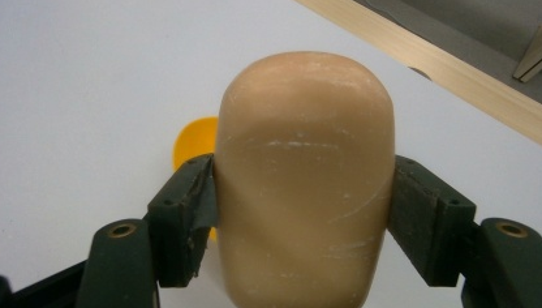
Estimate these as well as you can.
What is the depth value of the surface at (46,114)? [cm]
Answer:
24.9 centimeters
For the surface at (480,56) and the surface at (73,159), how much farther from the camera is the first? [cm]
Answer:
81.5 centimeters
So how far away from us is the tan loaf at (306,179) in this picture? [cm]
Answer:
7.8 centimeters
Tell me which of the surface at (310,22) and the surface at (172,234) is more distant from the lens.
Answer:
the surface at (310,22)
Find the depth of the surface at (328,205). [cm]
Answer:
8.0 centimeters
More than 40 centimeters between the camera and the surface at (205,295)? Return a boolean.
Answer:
false
